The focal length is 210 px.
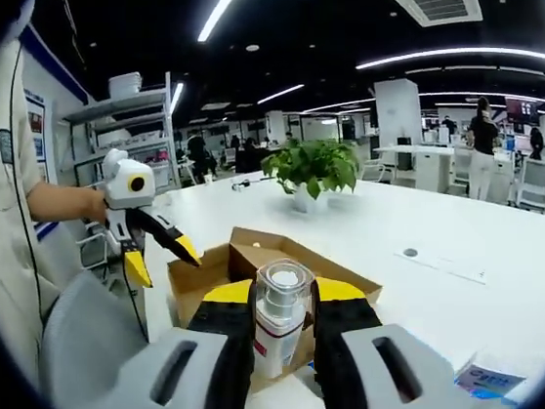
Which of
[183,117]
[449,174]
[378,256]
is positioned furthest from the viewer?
[183,117]

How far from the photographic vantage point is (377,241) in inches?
20.47

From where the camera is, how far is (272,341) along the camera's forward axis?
11.3 cm

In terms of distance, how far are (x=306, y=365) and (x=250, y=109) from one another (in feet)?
20.898

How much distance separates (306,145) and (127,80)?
2461 millimetres

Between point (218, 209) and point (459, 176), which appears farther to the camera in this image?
point (459, 176)

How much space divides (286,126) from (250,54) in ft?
9.502

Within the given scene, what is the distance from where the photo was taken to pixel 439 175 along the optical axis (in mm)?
2231

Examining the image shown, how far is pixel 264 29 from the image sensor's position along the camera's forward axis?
2.175 metres

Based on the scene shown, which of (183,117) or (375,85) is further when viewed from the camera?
(183,117)

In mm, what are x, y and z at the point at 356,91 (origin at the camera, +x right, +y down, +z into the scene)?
(2439, -3318, 5034)

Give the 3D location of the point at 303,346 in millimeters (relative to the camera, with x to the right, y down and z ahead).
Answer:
(35, 177, 210)

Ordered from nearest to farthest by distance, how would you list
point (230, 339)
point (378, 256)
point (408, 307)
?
point (230, 339) < point (408, 307) < point (378, 256)

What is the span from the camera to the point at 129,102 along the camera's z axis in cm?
181.0

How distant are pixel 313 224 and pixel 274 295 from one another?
0.618 meters

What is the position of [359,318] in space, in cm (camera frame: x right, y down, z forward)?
(3.2, 4.4, 6.5)

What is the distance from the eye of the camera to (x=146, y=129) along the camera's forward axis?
12.390 feet

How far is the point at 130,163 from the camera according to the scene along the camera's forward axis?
0.244 m

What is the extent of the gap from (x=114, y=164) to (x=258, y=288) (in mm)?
266

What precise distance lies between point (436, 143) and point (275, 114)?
4.523m

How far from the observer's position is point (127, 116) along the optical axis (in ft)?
9.189

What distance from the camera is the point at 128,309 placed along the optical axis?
48.56 inches

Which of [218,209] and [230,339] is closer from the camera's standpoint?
[230,339]
